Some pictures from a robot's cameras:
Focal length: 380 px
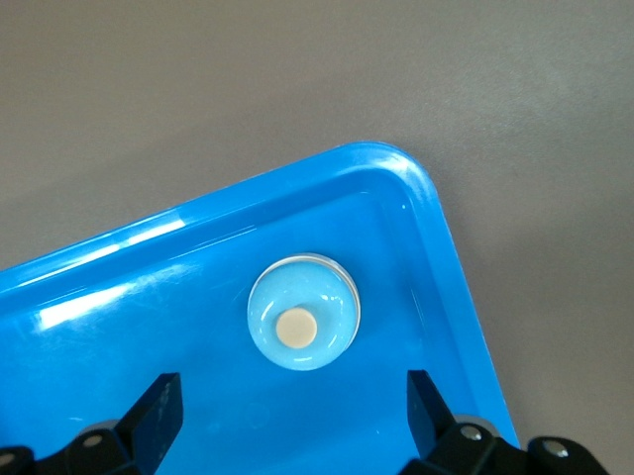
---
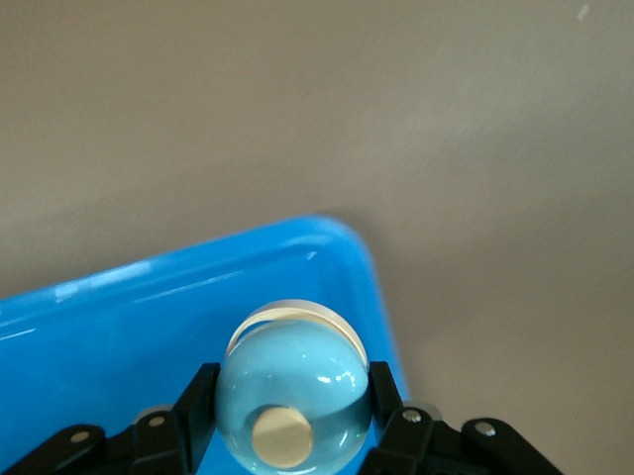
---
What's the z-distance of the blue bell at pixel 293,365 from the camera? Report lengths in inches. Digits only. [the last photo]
5.0
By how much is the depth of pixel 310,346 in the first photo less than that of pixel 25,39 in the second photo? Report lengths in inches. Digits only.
1.5
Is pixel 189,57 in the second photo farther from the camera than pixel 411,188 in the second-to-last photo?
Yes
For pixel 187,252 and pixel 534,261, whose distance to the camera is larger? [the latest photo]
pixel 534,261
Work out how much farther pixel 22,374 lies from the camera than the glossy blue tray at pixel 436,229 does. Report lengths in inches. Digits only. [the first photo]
2.1
